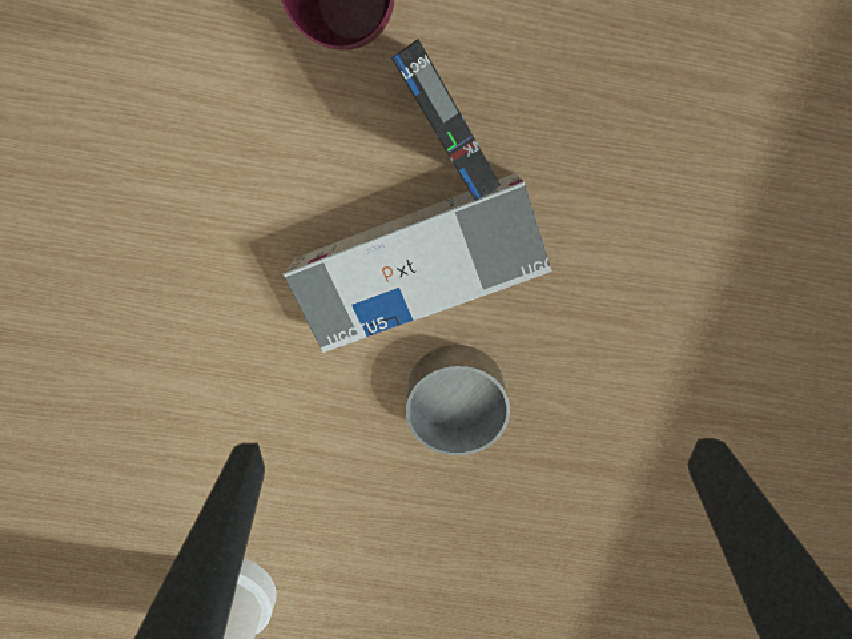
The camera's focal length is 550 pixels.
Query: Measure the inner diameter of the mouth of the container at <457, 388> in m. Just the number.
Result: 0.07
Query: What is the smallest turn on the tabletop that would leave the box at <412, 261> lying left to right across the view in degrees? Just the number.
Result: 21
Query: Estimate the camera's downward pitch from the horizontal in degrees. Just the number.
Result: 67
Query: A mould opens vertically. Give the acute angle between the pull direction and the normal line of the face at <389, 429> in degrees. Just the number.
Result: 0
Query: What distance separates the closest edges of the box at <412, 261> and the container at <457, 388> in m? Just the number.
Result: 0.04
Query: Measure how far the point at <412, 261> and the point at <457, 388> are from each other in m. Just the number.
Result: 0.12
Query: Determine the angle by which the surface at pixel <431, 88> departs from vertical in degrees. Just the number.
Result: 90
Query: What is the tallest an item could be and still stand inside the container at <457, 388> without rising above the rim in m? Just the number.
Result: 0.03
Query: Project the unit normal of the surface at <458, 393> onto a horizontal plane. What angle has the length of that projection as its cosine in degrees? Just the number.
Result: 90
